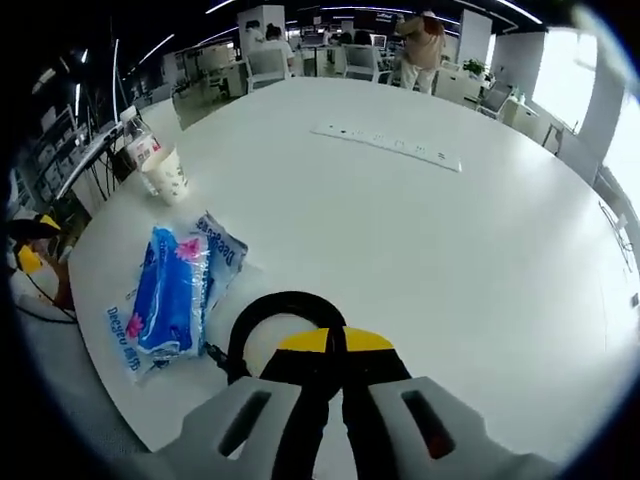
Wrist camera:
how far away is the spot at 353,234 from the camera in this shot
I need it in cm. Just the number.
23.2
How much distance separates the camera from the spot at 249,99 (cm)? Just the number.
61.5
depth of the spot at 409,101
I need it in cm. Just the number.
57.3
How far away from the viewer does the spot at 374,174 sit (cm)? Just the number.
30.0
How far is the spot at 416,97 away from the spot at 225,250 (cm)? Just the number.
80.0
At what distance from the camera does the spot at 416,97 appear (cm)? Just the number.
62.1
